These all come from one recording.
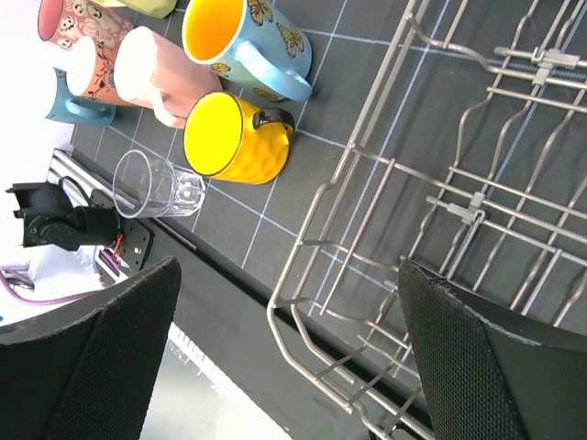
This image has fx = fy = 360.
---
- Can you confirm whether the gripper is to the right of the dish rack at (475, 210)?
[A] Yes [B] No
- B
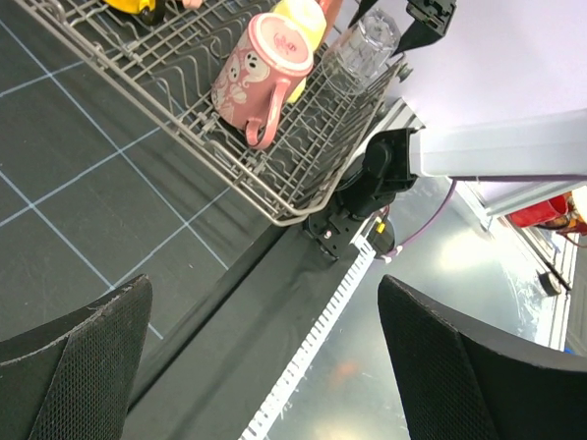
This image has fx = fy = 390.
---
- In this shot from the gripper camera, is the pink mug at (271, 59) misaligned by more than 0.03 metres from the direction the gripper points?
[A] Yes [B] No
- A
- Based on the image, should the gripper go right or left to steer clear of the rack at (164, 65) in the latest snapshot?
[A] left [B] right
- B
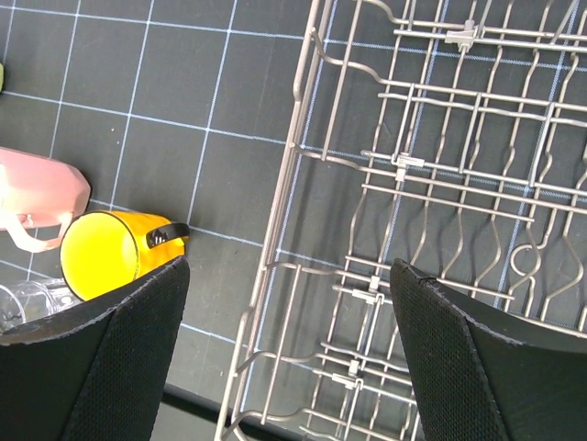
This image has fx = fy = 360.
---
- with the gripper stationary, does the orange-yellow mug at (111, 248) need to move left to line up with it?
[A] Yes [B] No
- B
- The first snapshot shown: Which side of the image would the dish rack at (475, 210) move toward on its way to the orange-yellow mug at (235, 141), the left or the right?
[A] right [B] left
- B
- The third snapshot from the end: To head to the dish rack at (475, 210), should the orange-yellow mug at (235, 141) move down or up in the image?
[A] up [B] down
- B
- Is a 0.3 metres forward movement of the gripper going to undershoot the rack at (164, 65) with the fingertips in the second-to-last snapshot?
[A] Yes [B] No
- A
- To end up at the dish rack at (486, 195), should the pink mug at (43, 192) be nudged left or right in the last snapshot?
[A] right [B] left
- A
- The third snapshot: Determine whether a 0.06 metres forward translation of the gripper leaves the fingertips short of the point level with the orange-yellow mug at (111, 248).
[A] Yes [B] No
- A
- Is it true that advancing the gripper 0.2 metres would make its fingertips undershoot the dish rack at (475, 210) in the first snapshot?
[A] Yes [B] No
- B
